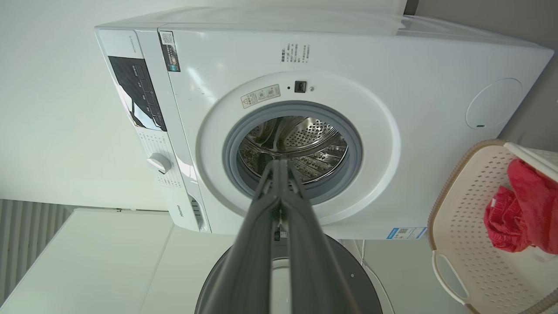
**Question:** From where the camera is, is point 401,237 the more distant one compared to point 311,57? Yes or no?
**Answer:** Yes.

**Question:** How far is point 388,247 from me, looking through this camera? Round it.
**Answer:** About 0.99 m.

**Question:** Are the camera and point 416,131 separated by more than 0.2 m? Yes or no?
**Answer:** Yes.

